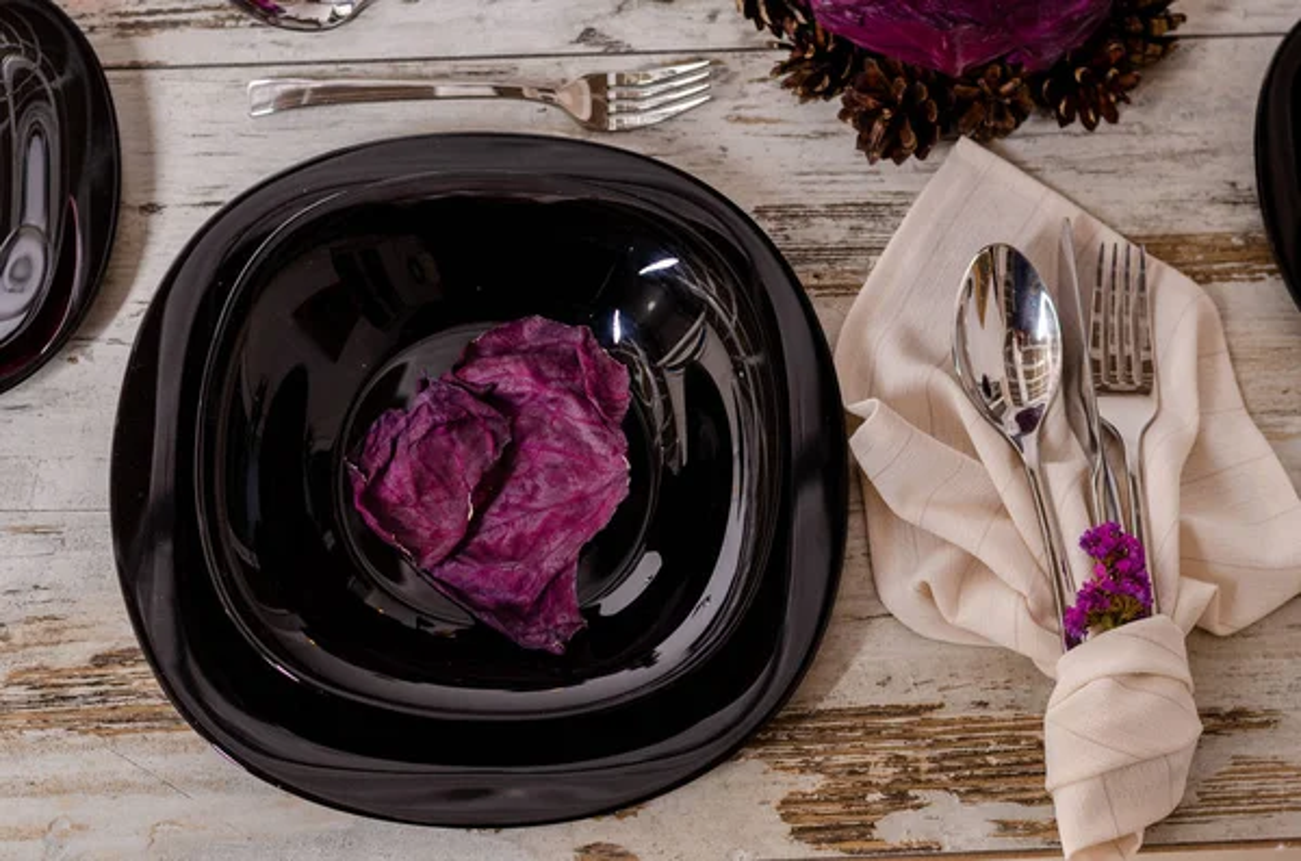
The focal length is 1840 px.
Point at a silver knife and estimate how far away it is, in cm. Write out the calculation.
Location: (1083, 384)
Endpoints: (1063, 220), (1102, 521)
Size in pixels = sqrt((1102 - 1063)^2 + (521 - 220)^2) = 304 px
Actual size ≈ 11.2 cm
Depth = focal length * actual size / size in pixels = 1840 * 11.2 / 304 = 67.8 cm
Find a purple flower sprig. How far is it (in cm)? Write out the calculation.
Location: (1111, 584)
Endpoints: (1076, 645), (1124, 532)
Size in pixels = sqrt((1124 - 1076)^2 + (645 - 532)^2) = 123 px
Actual size ≈ 4.2 cm
Depth = focal length * actual size / size in pixels = 1840 * 4.2 / 123 = 62.8 cm
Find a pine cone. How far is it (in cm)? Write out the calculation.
Location: (894, 111)
Endpoints: (868, 59), (920, 157)
Size in pixels = sqrt((920 - 868)^2 + (157 - 59)^2) = 111 px
Actual size ≈ 4.2 cm
Depth = focal length * actual size / size in pixels = 1840 * 4.2 / 111 = 69.6 cm
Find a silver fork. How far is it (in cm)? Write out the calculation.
Location: (575, 96)
Endpoints: (250, 92), (705, 96)
Size in pixels = sqrt((705 - 250)^2 + (96 - 92)^2) = 455 px
Actual size ≈ 17.8 cm
Depth = focal length * actual size / size in pixels = 1840 * 17.8 / 455 = 72.0 cm
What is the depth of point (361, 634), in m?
0.655
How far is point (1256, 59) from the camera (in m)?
0.730
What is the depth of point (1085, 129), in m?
0.718
